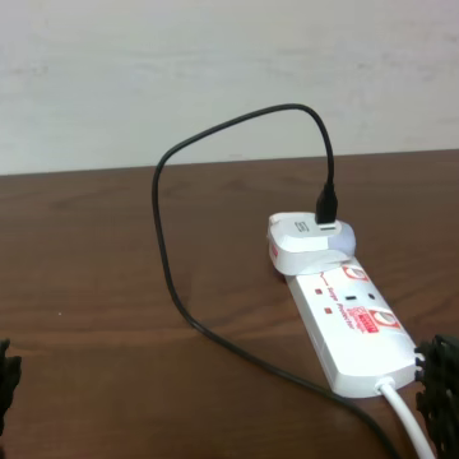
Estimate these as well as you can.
For the white adapter seen at (311, 247), what's the left/right correction for the gripper, in centimeters?
Answer:
8.3 to the right
if the hand moves 40 cm straight ahead, does it still fall short of the white adapter seen at (311, 247)
Yes or no?
Answer:
no
